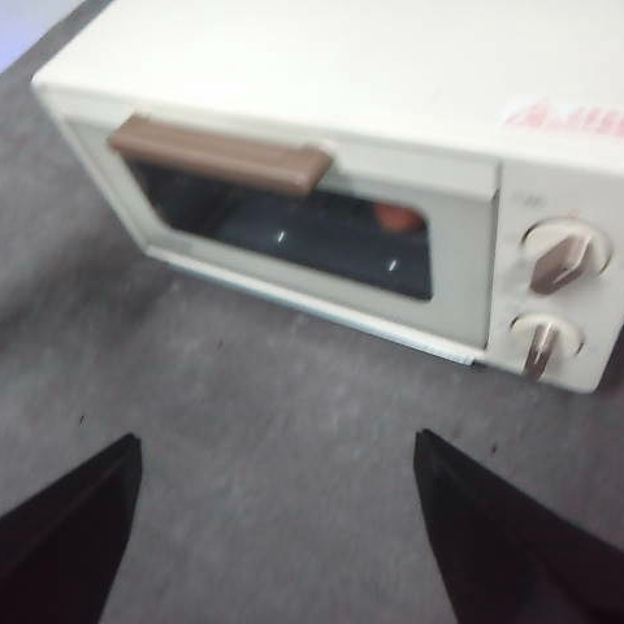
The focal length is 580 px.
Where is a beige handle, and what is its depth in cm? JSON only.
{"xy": [242, 161], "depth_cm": 29.8}
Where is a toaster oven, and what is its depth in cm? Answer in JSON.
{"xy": [441, 178], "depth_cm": 27.1}
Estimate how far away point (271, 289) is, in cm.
46.0
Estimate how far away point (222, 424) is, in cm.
43.1
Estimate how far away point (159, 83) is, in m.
0.336
